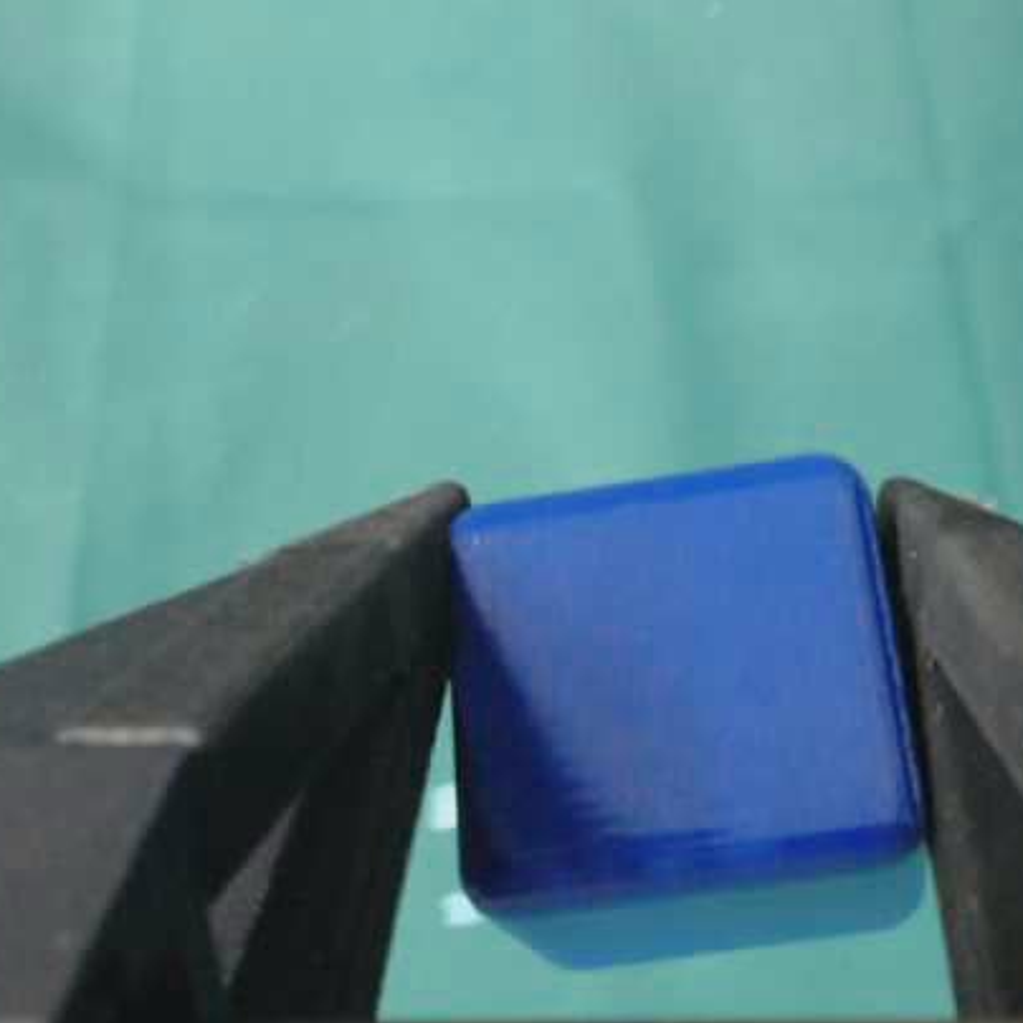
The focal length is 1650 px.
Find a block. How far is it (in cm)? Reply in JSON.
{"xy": [682, 674], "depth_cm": 14.1}
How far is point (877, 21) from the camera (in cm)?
49.6
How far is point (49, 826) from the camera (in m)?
0.080
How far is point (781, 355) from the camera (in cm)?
44.7
